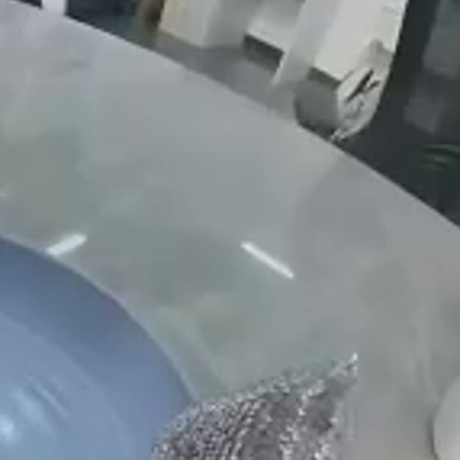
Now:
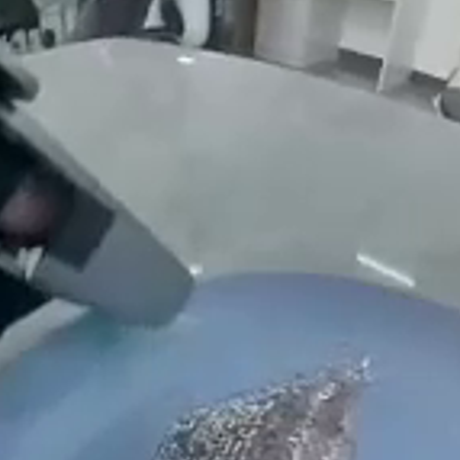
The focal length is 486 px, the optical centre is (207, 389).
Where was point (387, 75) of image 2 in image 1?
[286, 69]
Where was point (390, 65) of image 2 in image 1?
[291, 59]
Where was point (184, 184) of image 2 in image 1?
out of view
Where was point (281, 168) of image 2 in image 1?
[35, 130]
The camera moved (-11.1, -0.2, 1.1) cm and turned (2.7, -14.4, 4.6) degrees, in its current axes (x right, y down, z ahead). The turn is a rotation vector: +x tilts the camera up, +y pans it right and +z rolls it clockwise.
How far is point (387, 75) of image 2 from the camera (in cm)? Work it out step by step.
Match in image 1: (286, 69)
Lens distortion: too large to triangulate
Depth ≈ 288.1 cm
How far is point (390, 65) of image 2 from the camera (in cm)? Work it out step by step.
Match in image 1: (291, 59)
Lens distortion: too large to triangulate
Depth ≈ 284.1 cm
